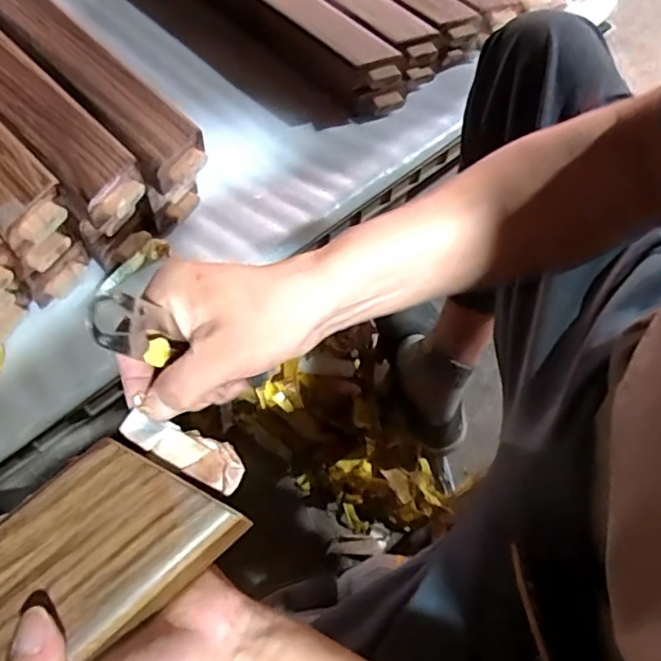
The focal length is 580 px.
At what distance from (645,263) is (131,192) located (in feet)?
1.65

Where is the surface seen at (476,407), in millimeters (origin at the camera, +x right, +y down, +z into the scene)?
(216, 114, 868)

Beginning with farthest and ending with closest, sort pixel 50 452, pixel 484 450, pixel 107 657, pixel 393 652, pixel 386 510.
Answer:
pixel 484 450, pixel 386 510, pixel 50 452, pixel 393 652, pixel 107 657

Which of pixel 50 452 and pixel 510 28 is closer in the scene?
pixel 510 28

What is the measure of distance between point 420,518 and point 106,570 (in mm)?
530

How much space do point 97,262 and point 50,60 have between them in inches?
10.29

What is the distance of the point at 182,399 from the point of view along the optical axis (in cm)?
29.3

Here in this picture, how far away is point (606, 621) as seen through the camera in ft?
1.04

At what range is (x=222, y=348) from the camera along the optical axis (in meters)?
0.30

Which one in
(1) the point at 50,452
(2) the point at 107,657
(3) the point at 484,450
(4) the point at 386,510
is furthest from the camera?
(3) the point at 484,450

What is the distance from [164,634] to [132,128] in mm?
550

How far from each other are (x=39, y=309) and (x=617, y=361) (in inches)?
23.45

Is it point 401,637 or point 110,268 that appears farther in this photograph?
point 110,268

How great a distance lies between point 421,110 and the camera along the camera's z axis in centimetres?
86.2

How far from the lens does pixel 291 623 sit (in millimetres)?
295

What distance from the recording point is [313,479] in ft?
2.48

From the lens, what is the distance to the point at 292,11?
1.02 m

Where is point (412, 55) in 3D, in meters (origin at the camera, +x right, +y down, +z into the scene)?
(0.121, -0.404, 0.861)

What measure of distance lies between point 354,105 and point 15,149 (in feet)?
1.47

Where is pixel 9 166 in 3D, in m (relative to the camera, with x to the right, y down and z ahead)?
(-0.342, -0.174, 0.623)

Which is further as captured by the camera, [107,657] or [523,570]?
[523,570]

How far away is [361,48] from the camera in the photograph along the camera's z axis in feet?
3.38

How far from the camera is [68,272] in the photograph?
67.7 centimetres
